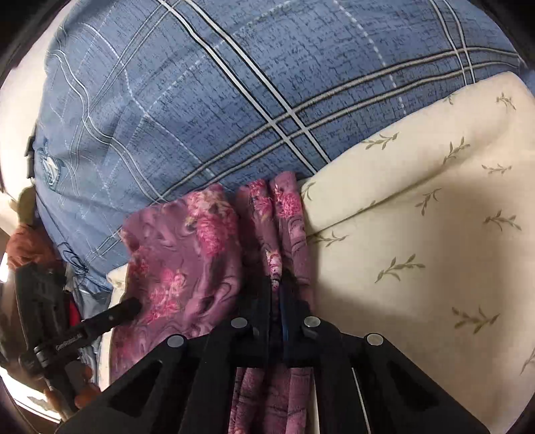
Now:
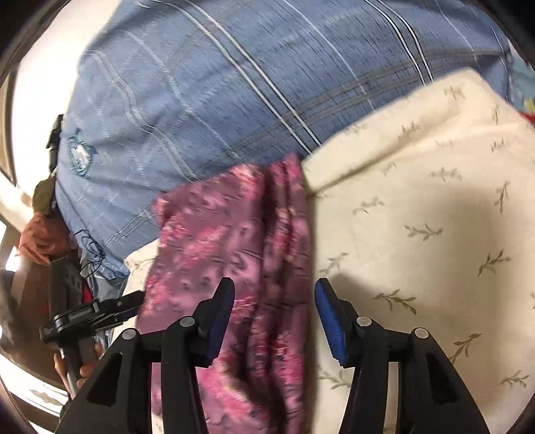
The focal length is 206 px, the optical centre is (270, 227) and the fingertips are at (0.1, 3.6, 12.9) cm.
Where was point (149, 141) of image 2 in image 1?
[111, 154]
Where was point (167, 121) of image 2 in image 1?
[123, 130]
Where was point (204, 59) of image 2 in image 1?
[164, 43]
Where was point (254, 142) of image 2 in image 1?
[233, 155]
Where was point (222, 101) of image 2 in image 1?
[186, 99]
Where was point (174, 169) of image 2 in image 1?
[138, 189]
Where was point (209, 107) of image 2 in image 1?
[169, 109]
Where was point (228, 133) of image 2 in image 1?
[197, 142]
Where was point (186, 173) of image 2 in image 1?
[152, 194]
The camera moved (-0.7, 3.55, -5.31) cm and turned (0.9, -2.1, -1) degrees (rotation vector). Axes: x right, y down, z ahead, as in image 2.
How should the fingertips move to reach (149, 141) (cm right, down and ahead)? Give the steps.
Match in image 1: (111, 154)
Lens distortion: too large to triangulate
Depth by eye ≈ 22.5 cm
Right of the camera ≈ -16.3 cm
Down from the camera ≈ -11.7 cm
Offset = (right, down, depth) - fingertips = (-16.3, -11.7, 22.5) - (0.1, 3.6, 12.9) = (-16.4, -15.3, 9.6) cm
Is that point where the fingertips would close? no
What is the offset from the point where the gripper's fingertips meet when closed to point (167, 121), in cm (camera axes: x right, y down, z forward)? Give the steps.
Match in image 1: (123, 130)
Lens distortion: too large to triangulate
Depth by eye ≈ 20.0 cm
Right of the camera ≈ -12.4 cm
Down from the camera ≈ -12.8 cm
Offset = (right, down, depth) - fingertips = (-12.4, -12.8, 20.0) - (0.1, 3.6, 12.9) = (-12.5, -16.4, 7.1) cm
Is that point where the fingertips would close? no
